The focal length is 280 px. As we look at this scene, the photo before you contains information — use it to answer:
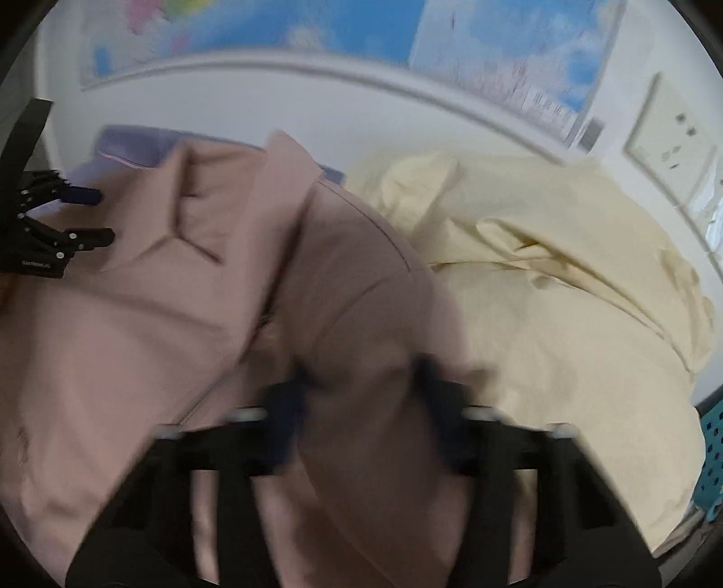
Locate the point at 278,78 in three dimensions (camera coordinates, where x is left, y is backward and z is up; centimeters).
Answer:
(10.1, -24.0, 25.2)

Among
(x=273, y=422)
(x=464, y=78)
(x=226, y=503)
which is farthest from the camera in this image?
(x=464, y=78)

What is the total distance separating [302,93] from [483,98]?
0.193m

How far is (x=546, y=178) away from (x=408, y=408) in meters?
0.170

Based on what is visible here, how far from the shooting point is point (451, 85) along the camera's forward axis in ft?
0.636

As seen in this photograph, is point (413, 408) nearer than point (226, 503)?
No

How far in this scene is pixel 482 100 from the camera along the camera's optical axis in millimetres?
191

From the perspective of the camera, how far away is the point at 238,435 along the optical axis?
68mm

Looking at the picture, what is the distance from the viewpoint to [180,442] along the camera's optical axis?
2.41 inches

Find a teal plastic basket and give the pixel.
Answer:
[711, 452]

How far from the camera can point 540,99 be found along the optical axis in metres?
0.166

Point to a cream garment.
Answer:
(565, 317)

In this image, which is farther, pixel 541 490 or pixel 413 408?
pixel 413 408

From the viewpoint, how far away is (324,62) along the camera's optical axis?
0.706 feet

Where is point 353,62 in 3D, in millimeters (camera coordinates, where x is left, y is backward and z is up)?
(12, -207, 232)

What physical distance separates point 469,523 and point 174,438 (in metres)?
0.082

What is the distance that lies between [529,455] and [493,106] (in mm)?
261

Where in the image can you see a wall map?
(316, 30)

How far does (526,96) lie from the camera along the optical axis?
0.558 ft

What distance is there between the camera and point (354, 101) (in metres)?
0.238
